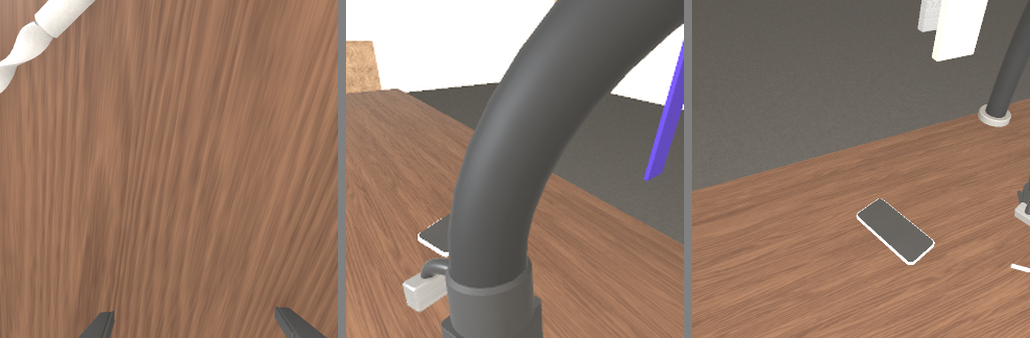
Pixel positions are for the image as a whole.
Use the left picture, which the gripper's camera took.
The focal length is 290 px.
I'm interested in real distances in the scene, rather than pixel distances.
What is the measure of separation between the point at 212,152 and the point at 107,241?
5.6cm

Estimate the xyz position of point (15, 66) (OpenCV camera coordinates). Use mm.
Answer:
(-48, -33, 91)

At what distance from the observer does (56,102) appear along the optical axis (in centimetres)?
10.0

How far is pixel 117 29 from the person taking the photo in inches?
3.54

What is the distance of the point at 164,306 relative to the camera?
0.409 ft

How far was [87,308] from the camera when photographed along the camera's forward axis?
13.1 cm

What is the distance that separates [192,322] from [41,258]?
7.1 centimetres

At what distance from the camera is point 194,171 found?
10.2 cm

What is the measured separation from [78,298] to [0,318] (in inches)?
1.77

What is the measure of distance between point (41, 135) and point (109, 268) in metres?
0.06

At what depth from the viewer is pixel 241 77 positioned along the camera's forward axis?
9.0 cm

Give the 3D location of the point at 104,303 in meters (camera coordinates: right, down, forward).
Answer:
(-0.029, 0.060, 0.128)

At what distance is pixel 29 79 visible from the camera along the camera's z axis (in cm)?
9.9

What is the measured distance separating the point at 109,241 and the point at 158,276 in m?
0.03

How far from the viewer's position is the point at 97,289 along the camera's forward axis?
0.13 meters

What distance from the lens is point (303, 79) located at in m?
0.09

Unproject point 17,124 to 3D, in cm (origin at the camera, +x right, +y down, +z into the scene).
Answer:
(-5.5, -1.6, 10.5)

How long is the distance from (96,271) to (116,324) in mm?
29
